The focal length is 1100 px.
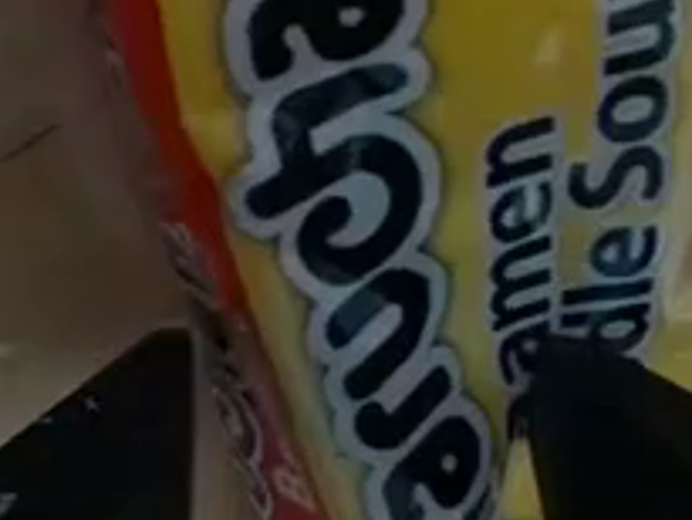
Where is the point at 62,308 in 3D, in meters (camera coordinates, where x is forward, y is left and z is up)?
(0.112, 0.030, -0.005)

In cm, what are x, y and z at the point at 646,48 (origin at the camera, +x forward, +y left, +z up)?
(8.7, -2.4, 1.7)

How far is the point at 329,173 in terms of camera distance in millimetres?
80

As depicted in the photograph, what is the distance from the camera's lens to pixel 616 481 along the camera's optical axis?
3.39 inches

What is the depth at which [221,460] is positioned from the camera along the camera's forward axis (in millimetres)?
133

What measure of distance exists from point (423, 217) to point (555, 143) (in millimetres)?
12

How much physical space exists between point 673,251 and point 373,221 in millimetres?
32

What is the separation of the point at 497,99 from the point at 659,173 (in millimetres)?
19

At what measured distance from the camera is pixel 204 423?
12.9 centimetres

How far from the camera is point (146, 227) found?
113 millimetres

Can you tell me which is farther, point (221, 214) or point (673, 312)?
point (673, 312)

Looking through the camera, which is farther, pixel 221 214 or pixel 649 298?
pixel 649 298

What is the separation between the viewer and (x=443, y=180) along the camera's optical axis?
84mm

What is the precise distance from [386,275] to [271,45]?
0.071 ft

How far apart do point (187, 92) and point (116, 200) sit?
0.039m

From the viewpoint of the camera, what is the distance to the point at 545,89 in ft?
0.276

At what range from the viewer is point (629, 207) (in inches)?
3.71

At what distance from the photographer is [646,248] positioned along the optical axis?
0.322 ft

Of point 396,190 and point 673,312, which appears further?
point 673,312

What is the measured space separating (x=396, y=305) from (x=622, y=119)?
0.024 meters

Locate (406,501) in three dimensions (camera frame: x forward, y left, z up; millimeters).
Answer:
(97, -5, -21)
